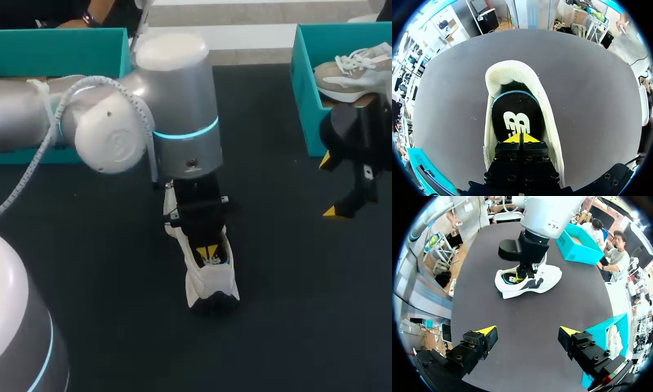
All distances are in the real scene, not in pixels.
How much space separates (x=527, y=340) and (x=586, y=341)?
0.907ft

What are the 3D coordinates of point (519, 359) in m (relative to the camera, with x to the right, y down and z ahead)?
(-0.033, 0.245, 0.271)

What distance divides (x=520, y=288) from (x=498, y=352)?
0.264 m

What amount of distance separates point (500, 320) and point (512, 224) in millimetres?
834

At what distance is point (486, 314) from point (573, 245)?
1.743ft

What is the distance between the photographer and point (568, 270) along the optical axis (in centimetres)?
43.4

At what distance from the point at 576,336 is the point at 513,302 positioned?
0.298m

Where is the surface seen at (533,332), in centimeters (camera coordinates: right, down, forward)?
(2.2, 14.0, 31.3)

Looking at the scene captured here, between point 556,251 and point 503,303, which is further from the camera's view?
point 556,251

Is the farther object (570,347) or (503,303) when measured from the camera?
(503,303)

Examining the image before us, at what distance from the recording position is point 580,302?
0.373 meters

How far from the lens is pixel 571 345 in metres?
0.071

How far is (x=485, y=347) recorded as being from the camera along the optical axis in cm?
7.1

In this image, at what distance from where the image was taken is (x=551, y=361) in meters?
0.272

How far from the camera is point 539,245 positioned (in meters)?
0.165

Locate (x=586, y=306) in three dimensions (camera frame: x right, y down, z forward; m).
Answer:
(0.307, 0.052, 0.370)

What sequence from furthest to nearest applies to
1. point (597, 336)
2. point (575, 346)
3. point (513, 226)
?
point (513, 226)
point (597, 336)
point (575, 346)

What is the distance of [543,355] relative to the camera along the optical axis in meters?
0.282

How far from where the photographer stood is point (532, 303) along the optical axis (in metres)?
0.353

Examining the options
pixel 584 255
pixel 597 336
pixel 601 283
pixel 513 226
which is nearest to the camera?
pixel 597 336

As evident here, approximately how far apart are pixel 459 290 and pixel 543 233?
0.450 m

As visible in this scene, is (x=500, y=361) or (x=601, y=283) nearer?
(x=500, y=361)

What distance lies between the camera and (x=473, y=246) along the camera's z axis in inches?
18.15
